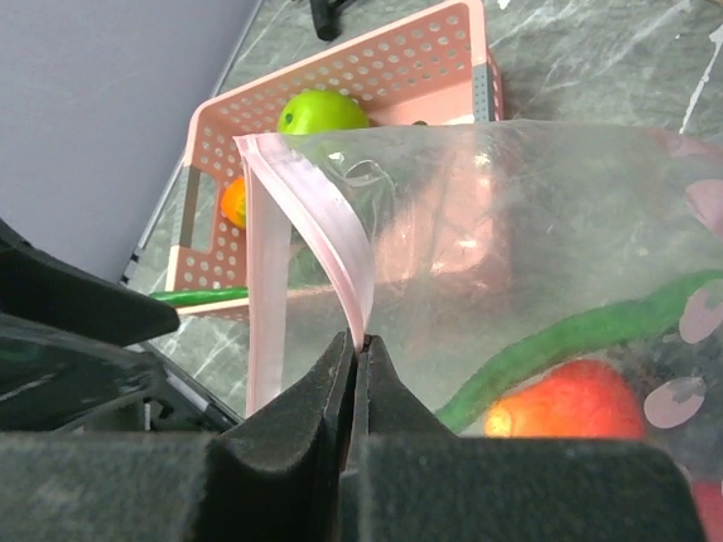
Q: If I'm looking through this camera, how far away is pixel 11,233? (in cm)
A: ~27.3 centimeters
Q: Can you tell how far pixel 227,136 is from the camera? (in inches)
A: ~21.7 inches
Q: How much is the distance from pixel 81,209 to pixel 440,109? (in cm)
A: ~44.8 centimeters
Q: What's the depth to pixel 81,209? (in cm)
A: ~66.0 centimeters
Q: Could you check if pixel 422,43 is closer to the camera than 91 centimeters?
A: yep
